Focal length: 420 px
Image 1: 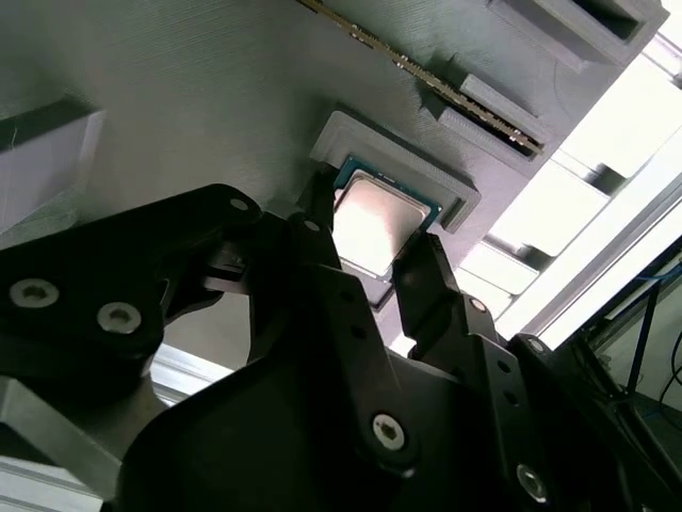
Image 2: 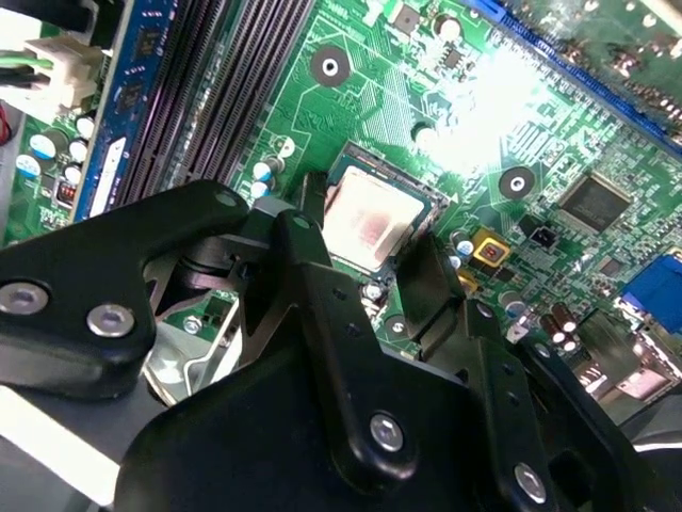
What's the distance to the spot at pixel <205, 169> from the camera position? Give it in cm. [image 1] approx. 15.2 centimetres
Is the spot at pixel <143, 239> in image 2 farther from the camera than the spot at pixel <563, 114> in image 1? no
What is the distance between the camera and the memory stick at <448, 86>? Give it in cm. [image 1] approx. 11.2 centimetres
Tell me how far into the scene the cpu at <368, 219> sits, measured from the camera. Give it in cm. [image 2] approx. 15.0 centimetres
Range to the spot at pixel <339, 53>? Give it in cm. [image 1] approx. 13.1 centimetres
